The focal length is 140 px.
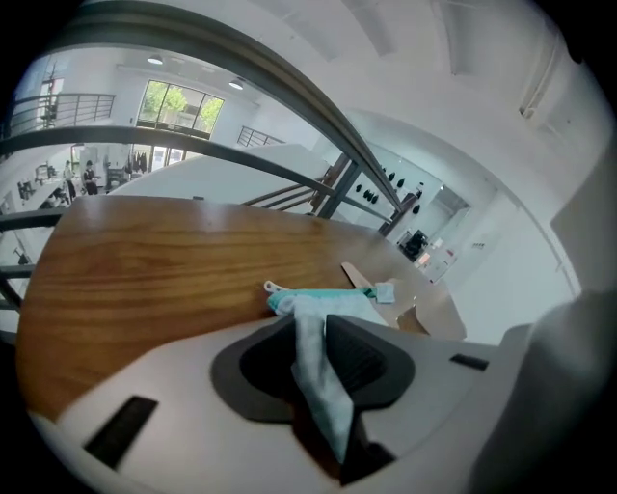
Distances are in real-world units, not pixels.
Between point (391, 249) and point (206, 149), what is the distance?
740 mm

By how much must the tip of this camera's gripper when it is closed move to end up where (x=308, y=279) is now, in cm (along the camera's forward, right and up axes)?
(9.3, -0.9, 0.3)

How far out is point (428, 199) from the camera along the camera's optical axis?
2927 millimetres

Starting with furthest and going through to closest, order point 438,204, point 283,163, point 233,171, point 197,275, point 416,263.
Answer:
1. point 438,204
2. point 416,263
3. point 283,163
4. point 233,171
5. point 197,275

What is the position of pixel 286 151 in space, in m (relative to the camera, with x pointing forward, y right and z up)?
(1.834, -0.326, 1.305)

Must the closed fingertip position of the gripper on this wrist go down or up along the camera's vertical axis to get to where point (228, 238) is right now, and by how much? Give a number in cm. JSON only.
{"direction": "up", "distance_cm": 6.1}

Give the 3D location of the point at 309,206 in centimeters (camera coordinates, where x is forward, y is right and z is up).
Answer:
(288.0, 0.0, 75.7)

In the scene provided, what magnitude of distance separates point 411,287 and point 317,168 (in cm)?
253.4

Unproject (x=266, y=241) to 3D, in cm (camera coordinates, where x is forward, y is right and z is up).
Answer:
(22.3, -6.8, 0.4)

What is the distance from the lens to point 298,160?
205.0 centimetres

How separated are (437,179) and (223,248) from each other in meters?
4.443

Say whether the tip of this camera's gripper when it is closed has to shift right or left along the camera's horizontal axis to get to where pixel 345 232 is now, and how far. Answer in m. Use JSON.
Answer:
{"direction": "right", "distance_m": 0.103}

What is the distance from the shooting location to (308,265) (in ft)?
0.744

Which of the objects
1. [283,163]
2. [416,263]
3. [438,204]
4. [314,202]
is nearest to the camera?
[283,163]

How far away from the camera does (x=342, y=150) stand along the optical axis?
1.509 ft

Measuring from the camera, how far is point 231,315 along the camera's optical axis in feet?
0.383

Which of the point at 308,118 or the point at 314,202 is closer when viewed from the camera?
the point at 308,118

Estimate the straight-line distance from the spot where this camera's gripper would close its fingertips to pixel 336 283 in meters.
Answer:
0.121

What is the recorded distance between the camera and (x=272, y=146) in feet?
5.422

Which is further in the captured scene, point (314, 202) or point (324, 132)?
point (314, 202)

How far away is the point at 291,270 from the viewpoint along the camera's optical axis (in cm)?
20.1

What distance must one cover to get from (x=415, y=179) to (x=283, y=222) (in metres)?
4.273

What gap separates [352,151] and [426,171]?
3995 millimetres

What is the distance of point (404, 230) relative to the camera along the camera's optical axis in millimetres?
3387

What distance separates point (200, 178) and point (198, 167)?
0.142 meters

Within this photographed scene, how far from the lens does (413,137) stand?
2.772 meters

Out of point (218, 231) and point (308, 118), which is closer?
point (218, 231)
